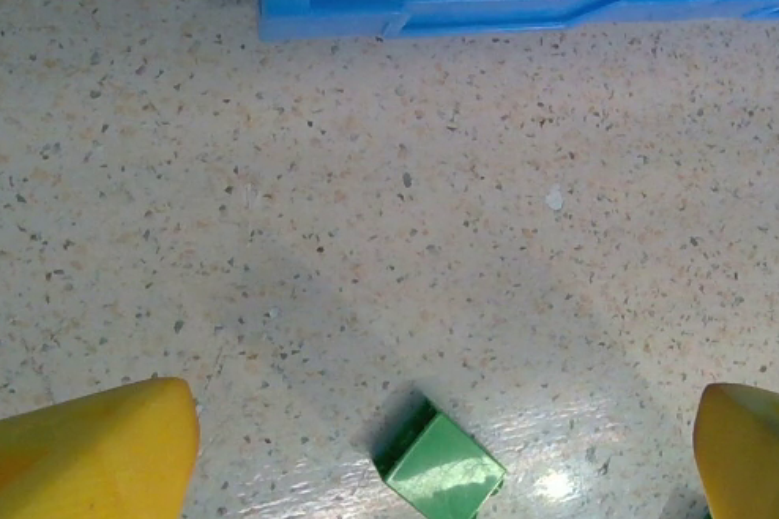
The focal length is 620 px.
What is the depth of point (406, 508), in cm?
23.5
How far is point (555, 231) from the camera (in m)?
0.25
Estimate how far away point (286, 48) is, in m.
0.22
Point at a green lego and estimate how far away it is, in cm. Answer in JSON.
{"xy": [440, 470], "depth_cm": 22.4}
